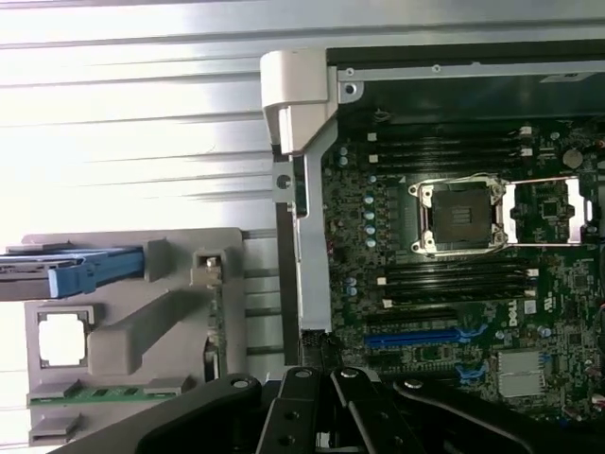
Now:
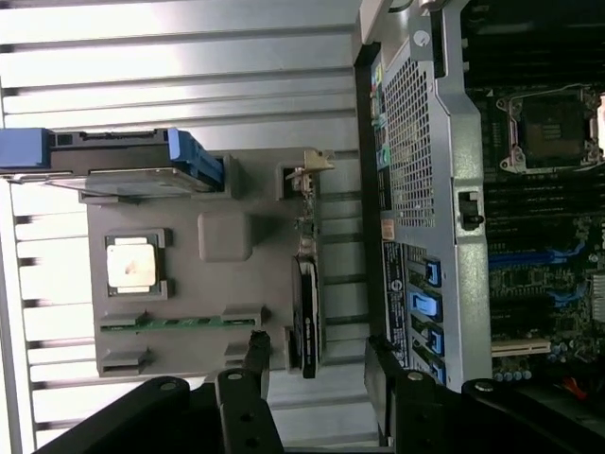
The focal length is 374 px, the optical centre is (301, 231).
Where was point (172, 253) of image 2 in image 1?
[103, 326]
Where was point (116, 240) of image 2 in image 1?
[48, 316]
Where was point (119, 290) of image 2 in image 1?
[51, 363]
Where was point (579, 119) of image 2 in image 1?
[486, 205]
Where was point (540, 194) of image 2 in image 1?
[449, 275]
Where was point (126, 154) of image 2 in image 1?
[14, 288]
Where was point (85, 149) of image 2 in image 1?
out of view
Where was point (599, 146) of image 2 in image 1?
[504, 230]
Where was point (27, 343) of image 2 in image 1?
out of view
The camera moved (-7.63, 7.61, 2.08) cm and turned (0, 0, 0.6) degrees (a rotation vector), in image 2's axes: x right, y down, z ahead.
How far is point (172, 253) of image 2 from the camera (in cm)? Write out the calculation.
Same point in image 1: (103, 326)
Lens distortion: small
Corrected for the turn = (103, 326) rotated by (0, 0, -0.6) degrees = (104, 328)
Disparity in y = 328 - 253 = 75 px
Pixels from centre = 328 - 231 = 97 px
Depth = (focal length · move down - pixels from centre · move ahead) / disparity = (374 · 7.61 - 97 · 2.08) / 75 = (2846.14 - 201.76) / 75 = 2644.38 / 75 = 35.3 cm
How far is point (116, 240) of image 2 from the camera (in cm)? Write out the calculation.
Same point in image 1: (48, 316)
Lens distortion: small
Corrected for the turn = (48, 316) rotated by (0, 0, -0.6) degrees = (49, 319)
Disparity in y = 319 - 240 = 79 px
Pixels from centre = 319 - 231 = 88 px
Depth = (focal length · move down - pixels from centre · move ahead) / disparity = (374 · 7.61 - 88 · 2.08) / 79 = (2846.14 - 183.04) / 79 = 2663.1 / 79 = 33.7 cm
